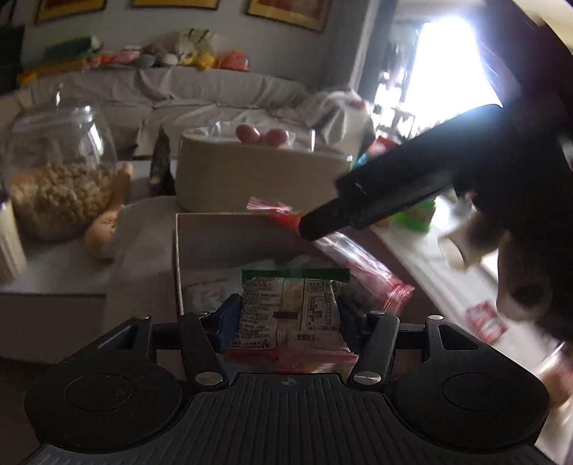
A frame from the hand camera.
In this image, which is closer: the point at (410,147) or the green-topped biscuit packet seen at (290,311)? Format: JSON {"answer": "point at (410,147)"}
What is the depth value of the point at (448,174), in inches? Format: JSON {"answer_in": 3.3}
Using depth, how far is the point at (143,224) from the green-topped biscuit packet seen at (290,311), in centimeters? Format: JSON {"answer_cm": 24.8}
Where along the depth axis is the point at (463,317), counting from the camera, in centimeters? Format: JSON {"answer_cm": 28.8}
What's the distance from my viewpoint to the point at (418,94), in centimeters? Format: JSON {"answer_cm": 272.6}
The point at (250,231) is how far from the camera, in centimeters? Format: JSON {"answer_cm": 24.6}
